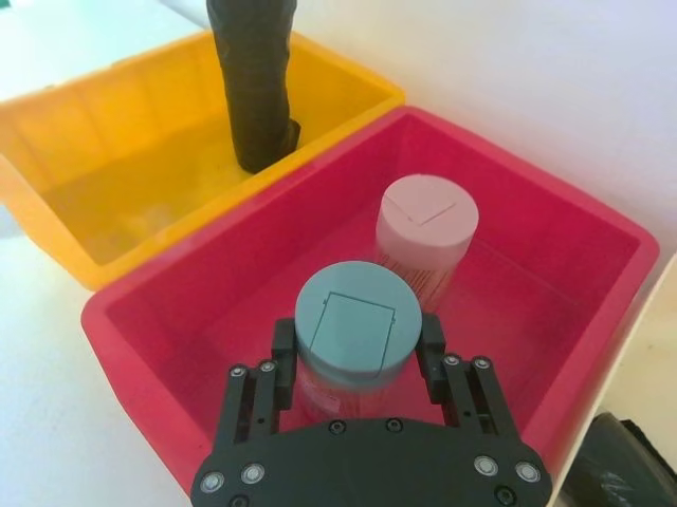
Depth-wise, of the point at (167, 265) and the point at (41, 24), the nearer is the point at (167, 265).
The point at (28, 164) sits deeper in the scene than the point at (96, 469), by 83 mm.
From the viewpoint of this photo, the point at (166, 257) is 198 mm away.
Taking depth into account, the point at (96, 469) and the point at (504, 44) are 334 mm apart.
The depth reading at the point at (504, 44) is 261 mm.
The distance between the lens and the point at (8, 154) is 277 mm.
